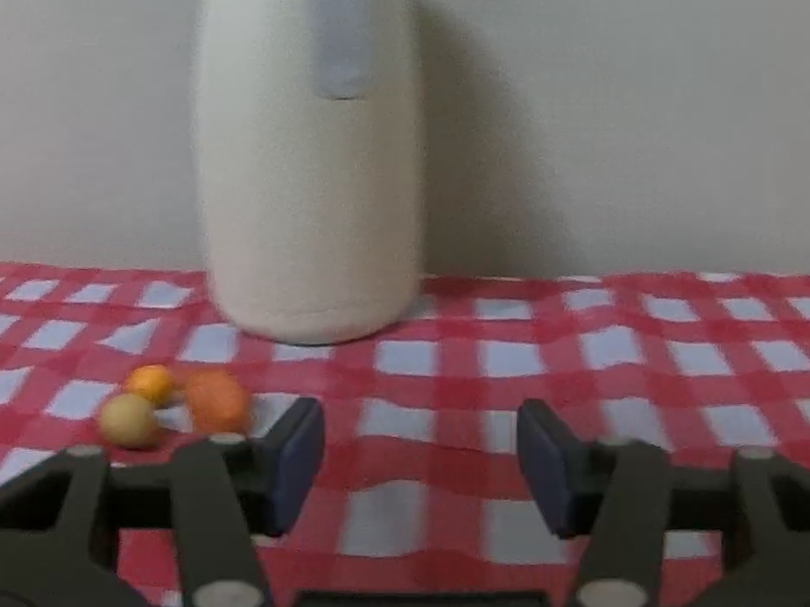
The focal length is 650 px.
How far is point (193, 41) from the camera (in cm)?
44.1
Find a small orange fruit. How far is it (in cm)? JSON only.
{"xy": [149, 382], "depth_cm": 29.2}
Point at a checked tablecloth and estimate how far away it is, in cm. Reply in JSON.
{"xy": [747, 364], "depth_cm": 33.4}
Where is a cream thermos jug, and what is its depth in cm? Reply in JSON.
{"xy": [313, 154], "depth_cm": 31.9}
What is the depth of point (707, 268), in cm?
47.9
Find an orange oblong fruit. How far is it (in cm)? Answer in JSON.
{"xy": [217, 397], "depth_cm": 27.6}
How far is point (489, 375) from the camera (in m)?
0.33
